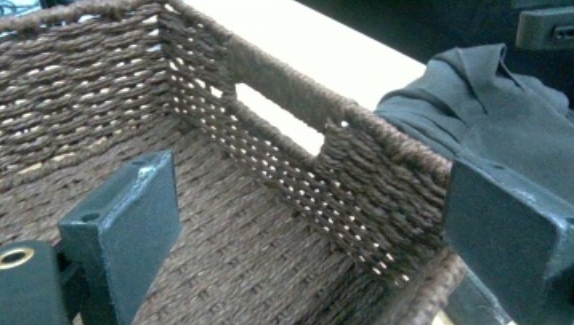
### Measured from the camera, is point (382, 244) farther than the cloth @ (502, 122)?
No.

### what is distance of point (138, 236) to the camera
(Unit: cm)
7.8 centimetres.

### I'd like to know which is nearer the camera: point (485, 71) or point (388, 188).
Point (388, 188).

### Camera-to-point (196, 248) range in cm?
23.7 centimetres.

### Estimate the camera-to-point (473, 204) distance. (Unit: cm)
9.0 centimetres.

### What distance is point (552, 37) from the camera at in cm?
22.2 centimetres.

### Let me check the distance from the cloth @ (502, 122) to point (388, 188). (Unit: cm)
23.5 centimetres.

